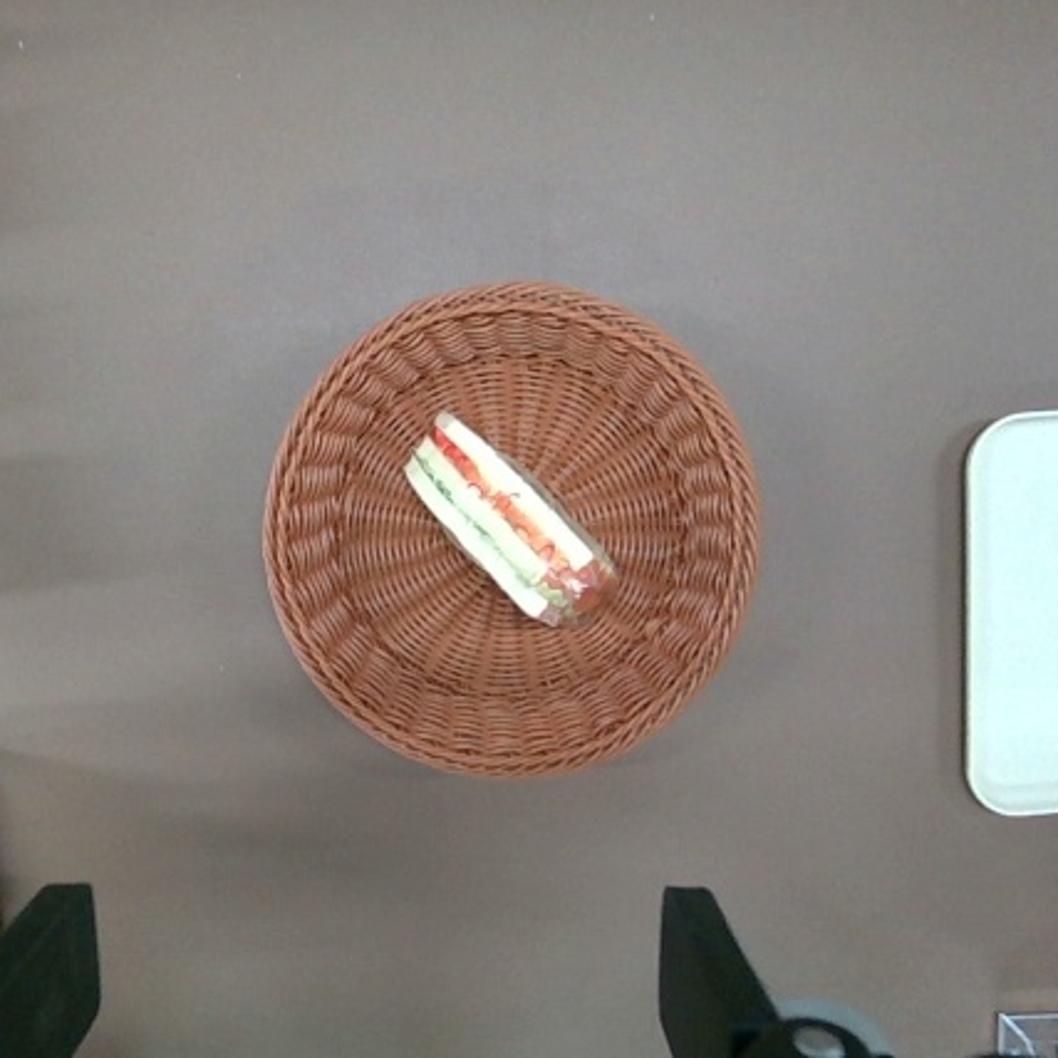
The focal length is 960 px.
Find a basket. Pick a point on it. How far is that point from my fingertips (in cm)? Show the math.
Where the fingertips would meet: at (386, 900), depth ≈ 16.3 cm
Basket: at (558, 375), depth ≈ 59.4 cm
Forward = object depth − fingertip depth = 59.4 − 16.3 = 43.1 cm
Right of the fingertips ≈ 7.4 cm
Down from the fingertips ≈ -18.7 cm
Straight-line distance = √(forward² + right² + down²) = √(43.1² + 7.4² + (-18.7)²) = 47.6 cm
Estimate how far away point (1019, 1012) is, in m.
0.667
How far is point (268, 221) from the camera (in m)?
0.599
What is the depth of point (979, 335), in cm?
60.1
